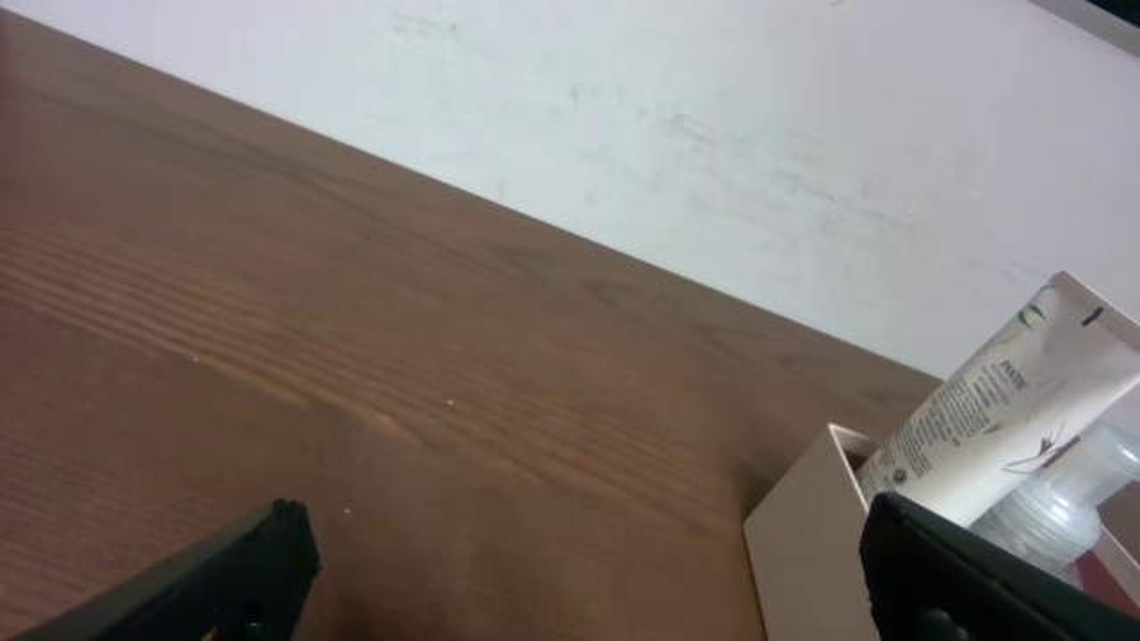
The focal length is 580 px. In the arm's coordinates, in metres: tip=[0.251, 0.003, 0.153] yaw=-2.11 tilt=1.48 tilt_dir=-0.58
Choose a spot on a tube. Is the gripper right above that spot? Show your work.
Tube: pixel (1007, 419)
Going straight down, the gripper lands: below the picture
Gap right in the picture ≈ 0.190 m
Gap up in the picture ≈ 0.113 m
Picture right, in the arm's axes = (cos(yaw), sin(yaw)) = (cos(-2.11), sin(-2.11)) = (-0.513, -0.858)
Picture up, in the arm's axes = (-sin(yaw), cos(yaw)) = (0.858, -0.513)
Move = gap right × picture right + gap up × picture up = 0.190 × (-0.513, -0.858) + 0.113 × (0.858, -0.513) = (-0.001, -0.221) m
Target = tip + move = (0.251, 0.003) + (-0.001, -0.221) = (0.250, -0.218) m
Length of the move = √((-0.001)² + (-0.221)²) = 0.221 m
Lined up (within 0.02 m)? 0.221 ≥ 0.02, so no
